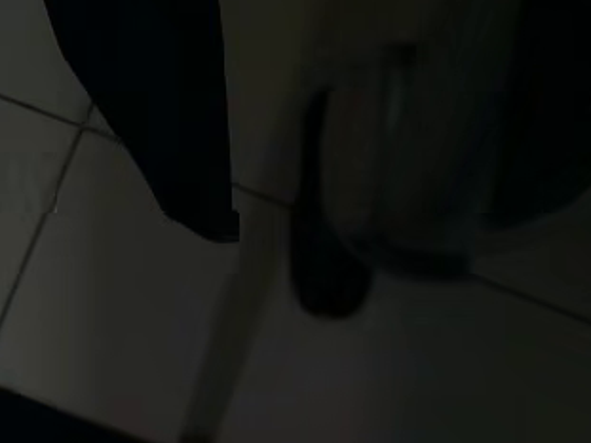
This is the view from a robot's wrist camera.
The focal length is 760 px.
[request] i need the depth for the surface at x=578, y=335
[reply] Roughly 659 millimeters from the viewpoint.
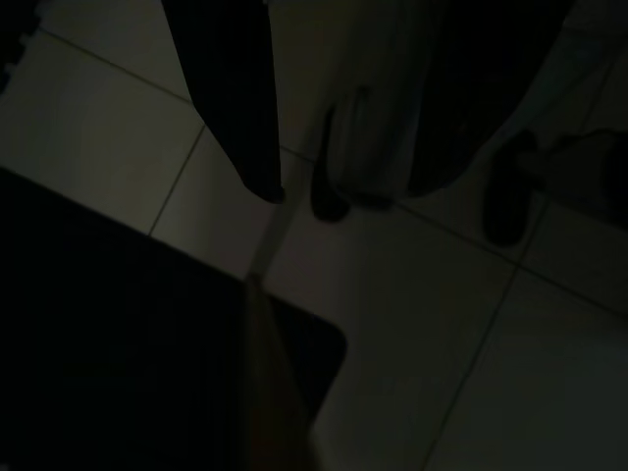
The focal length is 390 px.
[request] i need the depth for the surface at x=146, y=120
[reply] Roughly 672 millimeters from the viewpoint.
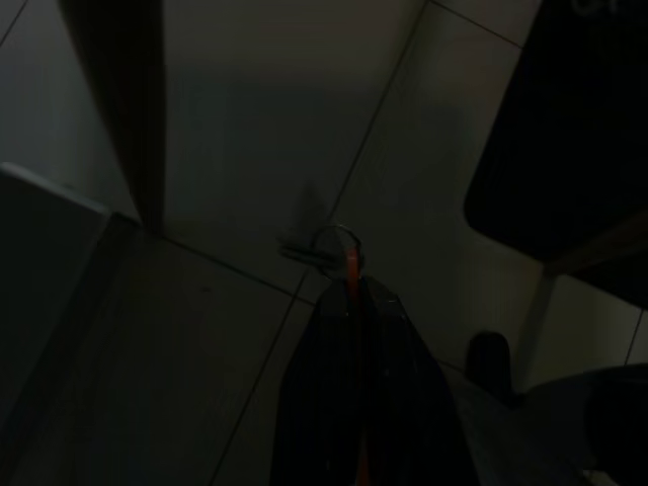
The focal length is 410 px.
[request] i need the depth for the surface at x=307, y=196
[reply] Roughly 670 millimeters from the viewpoint.
